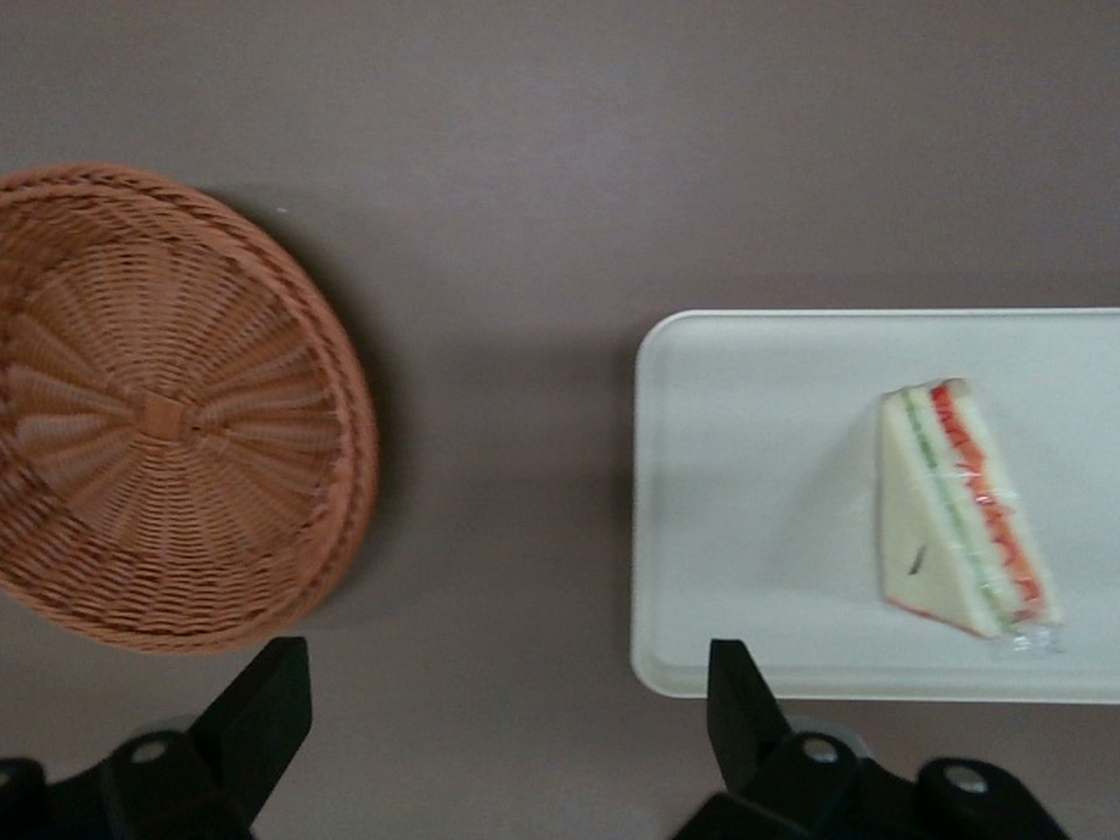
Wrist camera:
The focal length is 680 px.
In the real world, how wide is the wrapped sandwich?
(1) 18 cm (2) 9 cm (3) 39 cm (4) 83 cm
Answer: 2
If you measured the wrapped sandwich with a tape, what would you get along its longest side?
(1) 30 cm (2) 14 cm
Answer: 2
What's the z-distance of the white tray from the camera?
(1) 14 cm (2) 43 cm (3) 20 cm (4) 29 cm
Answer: 2
